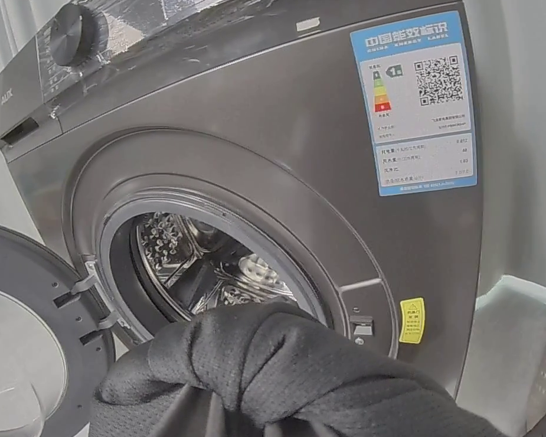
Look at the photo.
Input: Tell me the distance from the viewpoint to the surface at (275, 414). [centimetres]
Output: 7.1 centimetres
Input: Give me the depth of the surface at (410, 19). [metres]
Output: 0.152 metres
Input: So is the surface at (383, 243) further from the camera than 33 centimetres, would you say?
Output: No
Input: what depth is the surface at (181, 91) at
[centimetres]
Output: 21.9 centimetres
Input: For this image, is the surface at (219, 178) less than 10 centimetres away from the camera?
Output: No
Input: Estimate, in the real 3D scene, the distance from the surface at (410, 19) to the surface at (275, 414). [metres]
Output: 0.199 metres
